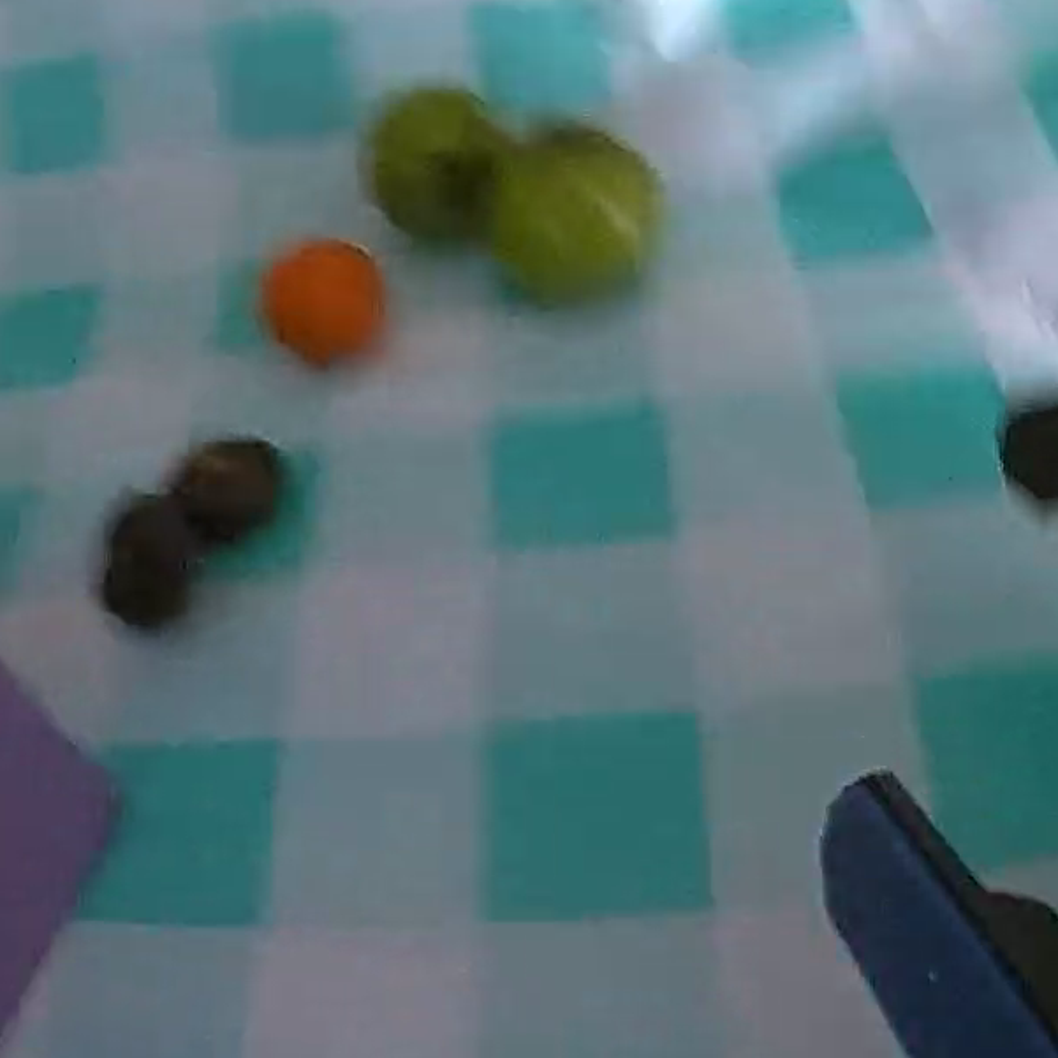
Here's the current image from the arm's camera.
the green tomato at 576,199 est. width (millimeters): 60
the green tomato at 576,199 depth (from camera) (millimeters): 359
